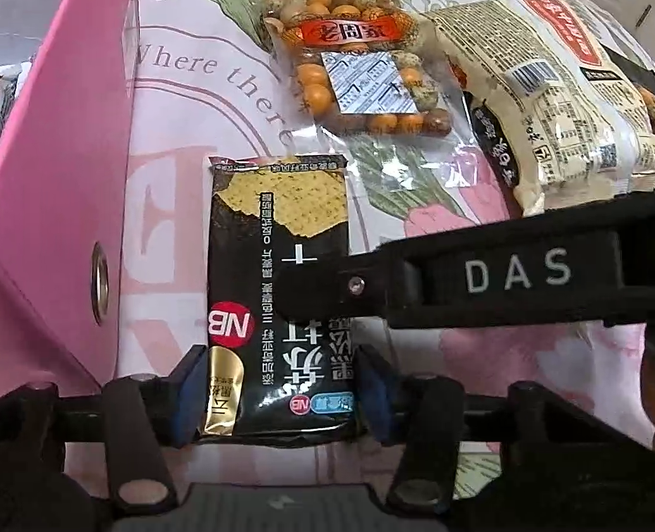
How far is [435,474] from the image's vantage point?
0.226ft

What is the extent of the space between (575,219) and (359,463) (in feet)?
0.375

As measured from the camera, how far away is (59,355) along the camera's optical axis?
0.093 metres

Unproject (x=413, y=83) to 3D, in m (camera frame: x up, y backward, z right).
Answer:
(0.095, -0.232, 0.047)

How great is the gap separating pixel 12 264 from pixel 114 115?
0.362ft

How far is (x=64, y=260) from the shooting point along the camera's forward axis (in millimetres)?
97

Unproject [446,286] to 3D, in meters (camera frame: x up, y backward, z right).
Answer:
(-0.004, -0.090, 0.023)

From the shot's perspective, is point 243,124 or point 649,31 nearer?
point 243,124

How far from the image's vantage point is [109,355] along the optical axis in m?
0.139

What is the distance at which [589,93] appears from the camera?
0.765ft

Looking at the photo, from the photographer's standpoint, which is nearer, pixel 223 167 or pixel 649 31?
pixel 223 167

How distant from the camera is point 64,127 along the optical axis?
0.312ft

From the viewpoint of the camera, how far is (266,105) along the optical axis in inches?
9.07

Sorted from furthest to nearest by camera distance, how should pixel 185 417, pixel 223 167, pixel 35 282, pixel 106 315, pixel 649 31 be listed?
pixel 649 31, pixel 223 167, pixel 106 315, pixel 185 417, pixel 35 282

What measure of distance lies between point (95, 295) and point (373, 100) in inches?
6.33

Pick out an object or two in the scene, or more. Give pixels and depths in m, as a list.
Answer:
- black cracker pack (278,285): 0.156 m

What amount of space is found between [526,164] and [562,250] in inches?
6.66

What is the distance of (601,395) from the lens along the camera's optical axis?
0.188 meters
